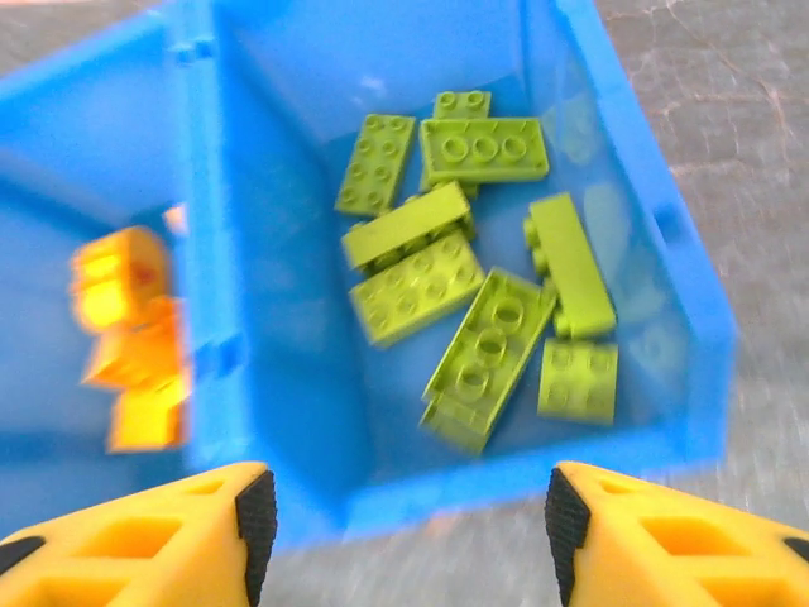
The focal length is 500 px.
real length of the lime brick near column 475, row 151 (cm)? Digits only.
6.4
Whats the length of the lime green lego near column 372, row 180
Use cm. Digits only.
6.2
Who's farther from the camera here, the lime green lego near column 372, row 180 or the stray green lego near column 554, row 233?
lime green lego
